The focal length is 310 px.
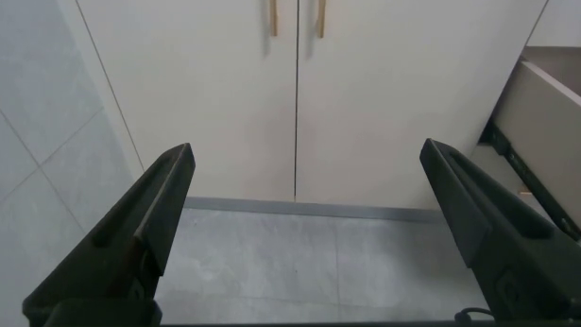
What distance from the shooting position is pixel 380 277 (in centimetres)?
85.2

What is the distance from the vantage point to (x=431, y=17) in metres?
0.544

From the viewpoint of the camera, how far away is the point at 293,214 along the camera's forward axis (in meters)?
1.001

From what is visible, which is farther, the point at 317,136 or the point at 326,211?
the point at 326,211

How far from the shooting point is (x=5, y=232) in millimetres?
491

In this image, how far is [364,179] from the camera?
0.817 meters

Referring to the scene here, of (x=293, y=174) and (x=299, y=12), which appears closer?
(x=299, y=12)

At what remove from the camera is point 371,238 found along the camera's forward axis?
941mm

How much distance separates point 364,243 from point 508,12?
0.659m

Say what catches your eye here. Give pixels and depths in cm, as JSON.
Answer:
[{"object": "white double cabinet doors", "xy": [297, 86], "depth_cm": 65.1}]

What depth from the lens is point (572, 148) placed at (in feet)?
1.573

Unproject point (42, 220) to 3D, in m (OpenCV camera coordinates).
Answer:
(-0.463, 0.107, 0.562)

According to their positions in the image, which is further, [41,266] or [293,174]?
[293,174]

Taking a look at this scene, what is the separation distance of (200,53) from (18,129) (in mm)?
340

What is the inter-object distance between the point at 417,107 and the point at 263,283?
0.594 m

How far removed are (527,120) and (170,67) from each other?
707mm

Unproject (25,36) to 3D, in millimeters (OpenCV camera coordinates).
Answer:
(-444, -214, 506)

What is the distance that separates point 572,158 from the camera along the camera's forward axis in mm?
478
